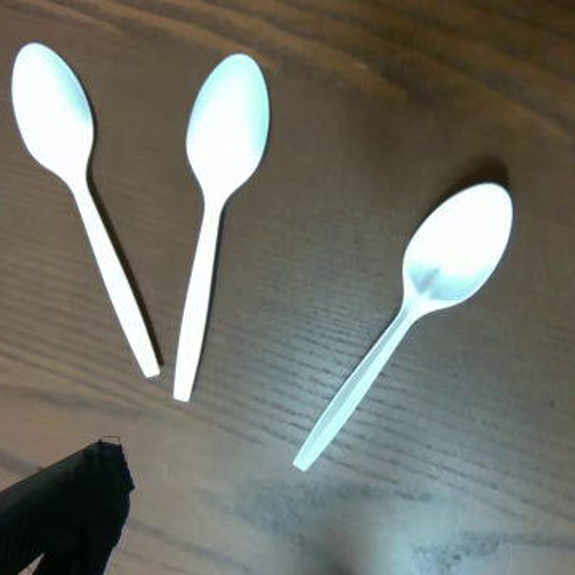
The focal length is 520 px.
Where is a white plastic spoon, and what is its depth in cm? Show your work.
Location: (227, 128)
Opposite edges: (174, 397), (243, 54)
Size in pixels = √((243 - 174)² + (397 - 54)²) = 350 px
True size ≈ 17.0 cm
Distance = focal length · true size / size in pixels = 520 · 17.0 / 350 = 25.3 cm
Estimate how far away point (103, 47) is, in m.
0.240
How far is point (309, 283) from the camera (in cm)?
24.9
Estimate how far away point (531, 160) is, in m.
0.228
